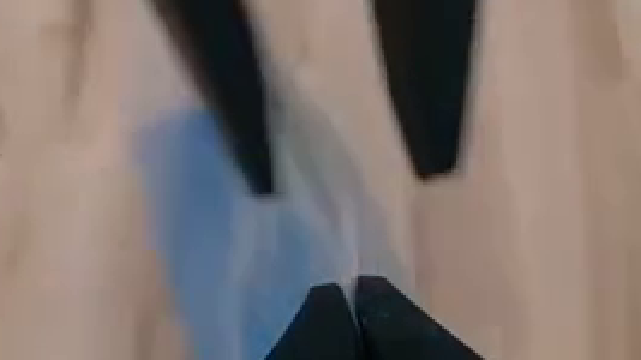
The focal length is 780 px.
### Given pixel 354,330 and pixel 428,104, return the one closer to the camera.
pixel 354,330

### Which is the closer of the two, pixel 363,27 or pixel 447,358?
pixel 447,358

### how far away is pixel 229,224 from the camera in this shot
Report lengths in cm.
32.1

